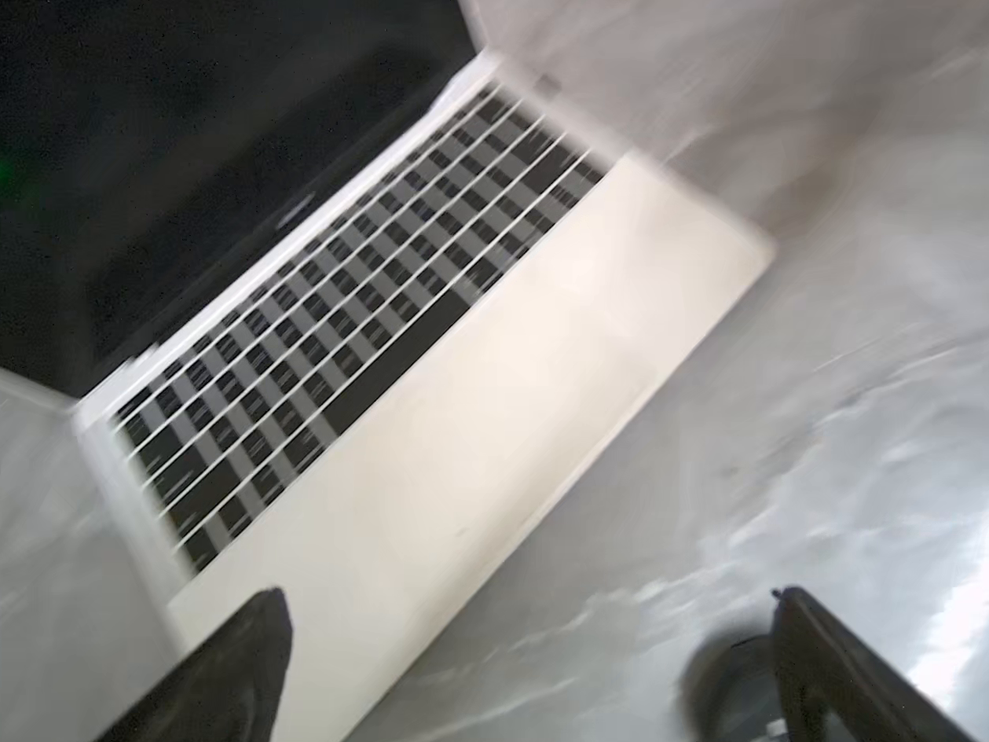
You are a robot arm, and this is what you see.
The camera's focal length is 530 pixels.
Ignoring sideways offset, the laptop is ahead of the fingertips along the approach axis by 20.0 cm.
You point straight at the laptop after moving 17.0 cm left and 3.5 cm up.
